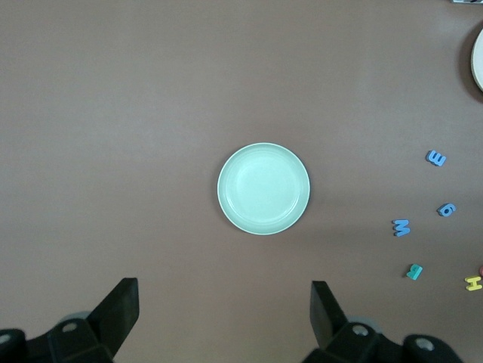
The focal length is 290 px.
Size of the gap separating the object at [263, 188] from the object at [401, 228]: 20.9cm
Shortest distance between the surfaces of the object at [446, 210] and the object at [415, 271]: 12.6cm
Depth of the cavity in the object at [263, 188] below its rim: 2.1cm
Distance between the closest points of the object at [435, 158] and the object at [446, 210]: 8.8cm
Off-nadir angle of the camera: 4°
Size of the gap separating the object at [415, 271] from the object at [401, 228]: 7.3cm
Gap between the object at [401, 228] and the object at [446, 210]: 7.3cm
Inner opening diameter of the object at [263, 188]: 18.9cm
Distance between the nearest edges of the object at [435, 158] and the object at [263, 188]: 27.6cm
